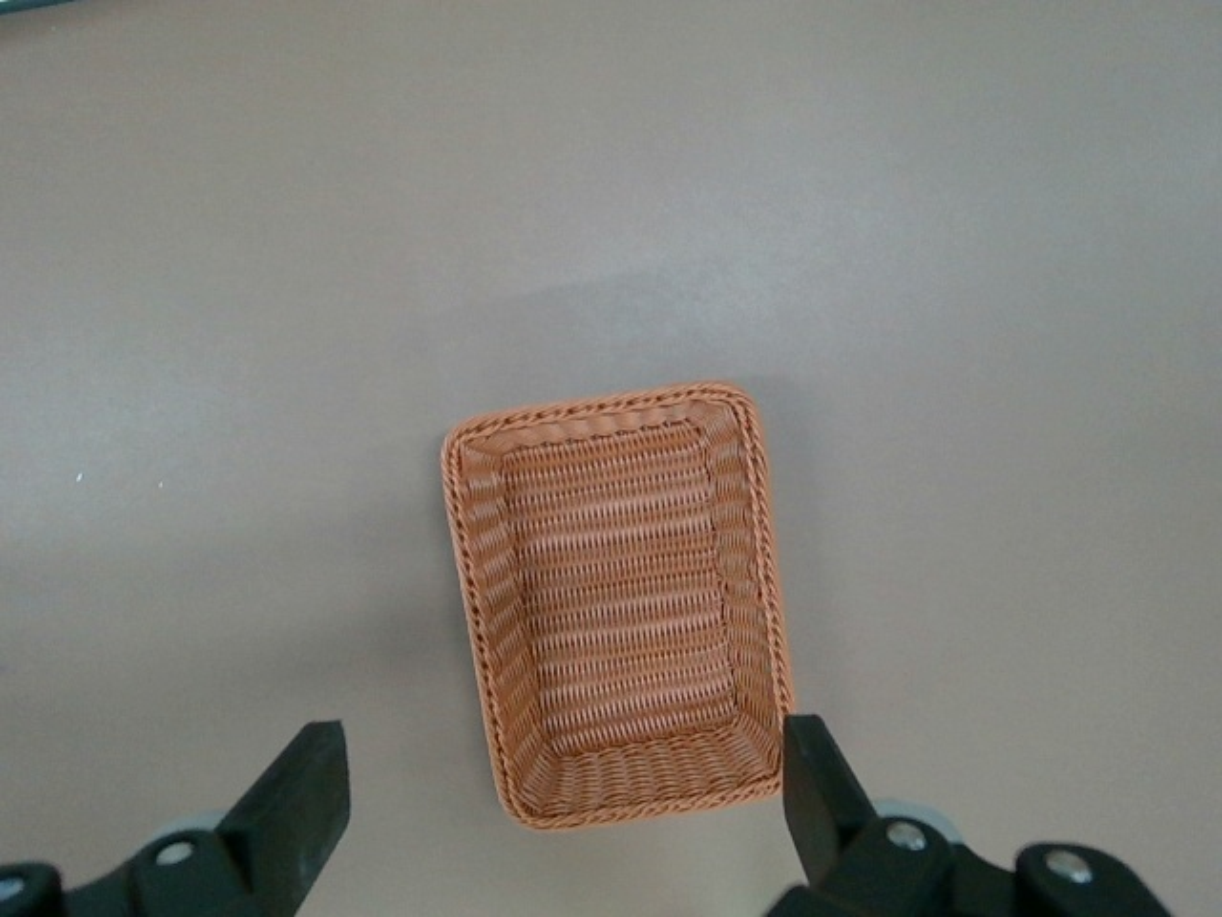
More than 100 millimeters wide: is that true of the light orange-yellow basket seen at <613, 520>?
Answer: Yes.
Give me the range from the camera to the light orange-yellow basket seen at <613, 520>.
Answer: Roughly 62.0 centimeters.
